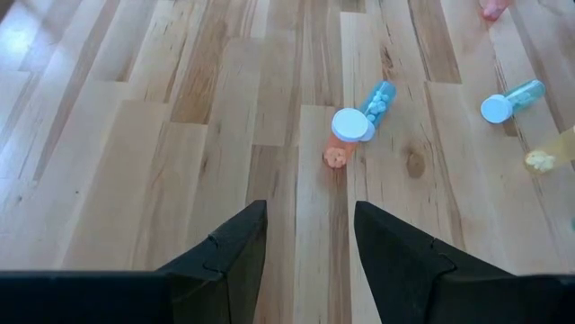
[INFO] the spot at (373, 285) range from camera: 3.5 inches
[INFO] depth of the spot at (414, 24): 13.9 inches
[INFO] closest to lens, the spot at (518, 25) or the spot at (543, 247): the spot at (543, 247)
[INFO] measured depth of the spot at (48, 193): 9.6 inches
